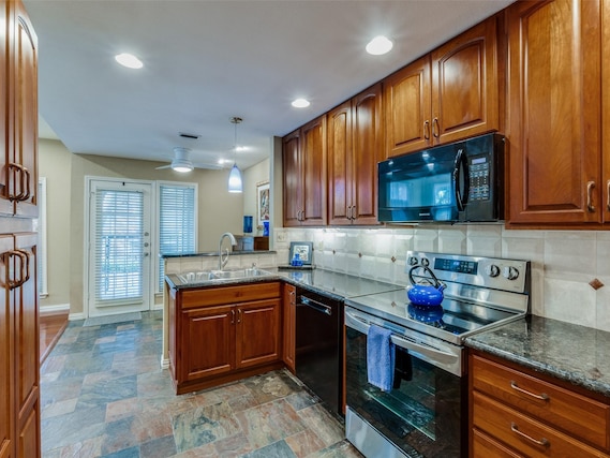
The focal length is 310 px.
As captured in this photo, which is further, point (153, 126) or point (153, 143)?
point (153, 143)

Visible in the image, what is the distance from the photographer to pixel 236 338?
2.67 m

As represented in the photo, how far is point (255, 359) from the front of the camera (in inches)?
109

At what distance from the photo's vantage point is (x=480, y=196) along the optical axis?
1.54 metres

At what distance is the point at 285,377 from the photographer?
282 cm

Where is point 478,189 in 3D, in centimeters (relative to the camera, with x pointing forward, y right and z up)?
(155, 87, 20)

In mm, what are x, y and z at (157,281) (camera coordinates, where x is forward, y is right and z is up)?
(5067, -2417, -857)

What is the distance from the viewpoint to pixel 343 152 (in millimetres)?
2648

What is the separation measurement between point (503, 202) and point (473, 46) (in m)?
0.86

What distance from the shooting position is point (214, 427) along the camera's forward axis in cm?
213

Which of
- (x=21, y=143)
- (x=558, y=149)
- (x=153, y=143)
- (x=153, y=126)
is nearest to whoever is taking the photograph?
(x=21, y=143)

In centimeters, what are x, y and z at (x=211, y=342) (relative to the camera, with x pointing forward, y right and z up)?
(257, -77, -94)

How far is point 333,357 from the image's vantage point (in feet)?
6.97

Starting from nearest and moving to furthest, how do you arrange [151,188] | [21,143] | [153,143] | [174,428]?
[21,143], [174,428], [153,143], [151,188]

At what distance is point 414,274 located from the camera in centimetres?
219

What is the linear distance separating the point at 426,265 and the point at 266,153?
3216 mm

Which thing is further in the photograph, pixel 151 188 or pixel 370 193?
pixel 151 188

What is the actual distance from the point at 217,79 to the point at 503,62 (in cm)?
180

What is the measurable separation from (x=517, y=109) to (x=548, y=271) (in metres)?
0.83

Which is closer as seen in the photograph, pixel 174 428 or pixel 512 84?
pixel 512 84

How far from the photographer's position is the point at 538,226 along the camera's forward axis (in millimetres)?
1395

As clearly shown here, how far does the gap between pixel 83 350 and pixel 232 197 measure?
321 centimetres

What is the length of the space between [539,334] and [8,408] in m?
2.03
